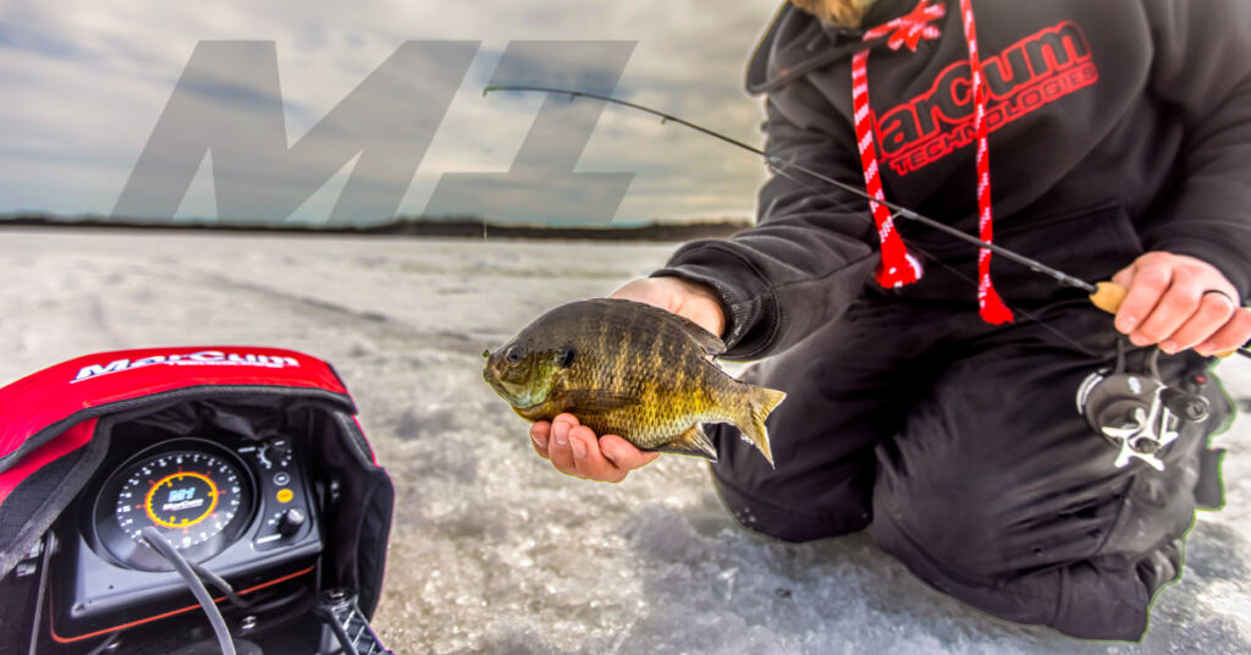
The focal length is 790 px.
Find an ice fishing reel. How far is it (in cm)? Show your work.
Location: (1137, 407)
Opposite edges: (1083, 383), (1197, 422)
Size in pixels = √((1197 - 1083)² + (422 - 383)²) = 120 px
Actual size ≈ 9.0 cm
Distance from the camera = focal length × actual size / size in pixels = 790 × 9.0 / 120 = 59.2 cm
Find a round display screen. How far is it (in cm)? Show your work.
Location: (174, 504)
Opposite edges: (97, 527), (249, 482)
Size in pixels = √((249 - 97)² + (527 - 482)²) = 159 px
Actual size ≈ 9.2 cm
Distance from the camera = focal length × actual size / size in pixels = 790 × 9.2 / 159 = 45.7 cm
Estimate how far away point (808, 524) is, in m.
0.682
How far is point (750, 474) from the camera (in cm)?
70.5
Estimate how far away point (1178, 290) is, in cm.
53.4
